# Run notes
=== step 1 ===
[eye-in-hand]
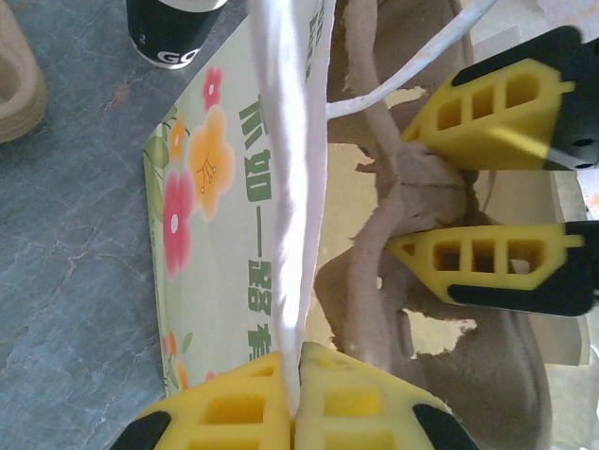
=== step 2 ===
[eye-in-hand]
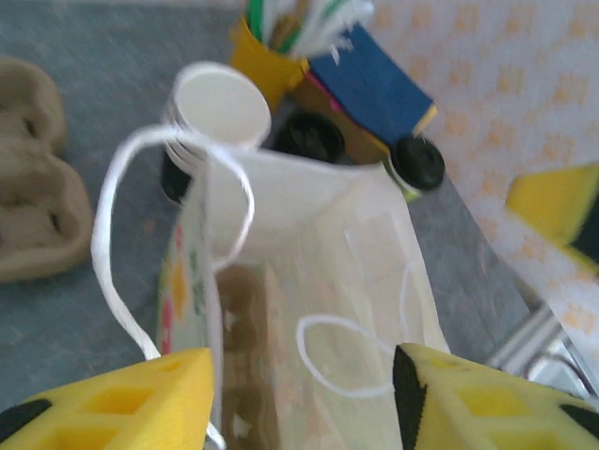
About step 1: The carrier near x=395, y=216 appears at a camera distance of 122 mm.
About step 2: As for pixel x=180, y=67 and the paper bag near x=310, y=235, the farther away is pixel x=180, y=67.
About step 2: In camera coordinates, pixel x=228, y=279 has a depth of 419 mm.
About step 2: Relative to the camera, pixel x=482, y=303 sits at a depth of 625 mm.
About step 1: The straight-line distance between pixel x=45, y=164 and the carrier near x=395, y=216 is 290 mm.
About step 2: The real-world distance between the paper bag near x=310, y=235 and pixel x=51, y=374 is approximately 264 mm.
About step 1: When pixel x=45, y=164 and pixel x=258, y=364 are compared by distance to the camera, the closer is pixel x=258, y=364.
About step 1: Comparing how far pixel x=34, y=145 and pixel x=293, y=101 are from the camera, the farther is pixel x=34, y=145.
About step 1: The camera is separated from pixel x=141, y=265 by 307 mm.
